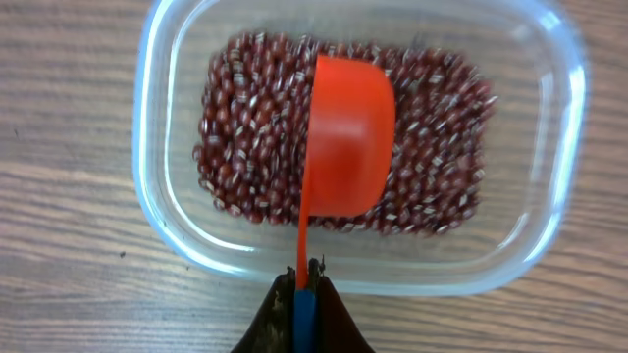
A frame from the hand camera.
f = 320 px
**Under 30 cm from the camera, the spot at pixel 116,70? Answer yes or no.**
Yes

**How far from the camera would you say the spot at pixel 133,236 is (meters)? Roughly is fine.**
0.18 m

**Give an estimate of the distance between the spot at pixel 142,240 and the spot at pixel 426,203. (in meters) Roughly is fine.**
0.16 m

